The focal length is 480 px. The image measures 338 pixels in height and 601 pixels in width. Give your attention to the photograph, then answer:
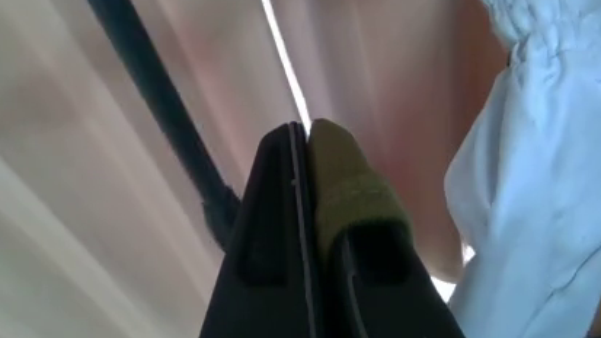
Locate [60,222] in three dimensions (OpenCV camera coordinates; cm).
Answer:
(-36.4, 8.0, 69.1)

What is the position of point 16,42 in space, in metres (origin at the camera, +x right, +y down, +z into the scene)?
(-0.310, -0.138, 0.491)

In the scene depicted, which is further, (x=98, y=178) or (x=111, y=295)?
(x=111, y=295)

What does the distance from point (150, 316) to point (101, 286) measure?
0.14 meters

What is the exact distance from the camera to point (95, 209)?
68.3 centimetres

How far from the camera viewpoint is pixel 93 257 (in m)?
0.76

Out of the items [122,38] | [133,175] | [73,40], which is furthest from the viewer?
[133,175]

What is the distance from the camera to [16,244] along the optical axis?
0.69m

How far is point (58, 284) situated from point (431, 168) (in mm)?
651

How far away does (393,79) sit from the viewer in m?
0.64

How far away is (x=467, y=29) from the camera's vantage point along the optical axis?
0.61 m

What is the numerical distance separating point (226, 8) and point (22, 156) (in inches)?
13.25

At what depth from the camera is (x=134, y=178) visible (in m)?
0.66

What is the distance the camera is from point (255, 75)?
606 millimetres

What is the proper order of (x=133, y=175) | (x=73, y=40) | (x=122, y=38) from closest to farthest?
(x=122, y=38)
(x=73, y=40)
(x=133, y=175)

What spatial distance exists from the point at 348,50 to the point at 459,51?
0.515ft

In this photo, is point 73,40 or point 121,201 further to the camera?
point 121,201

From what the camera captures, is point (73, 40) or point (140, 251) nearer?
point (73, 40)

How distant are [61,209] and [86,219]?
0.128ft

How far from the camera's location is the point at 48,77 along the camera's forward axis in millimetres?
527

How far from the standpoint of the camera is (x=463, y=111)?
0.71 m

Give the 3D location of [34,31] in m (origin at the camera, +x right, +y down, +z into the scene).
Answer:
(-0.290, -0.150, 0.489)

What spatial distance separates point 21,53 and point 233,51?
0.24 m
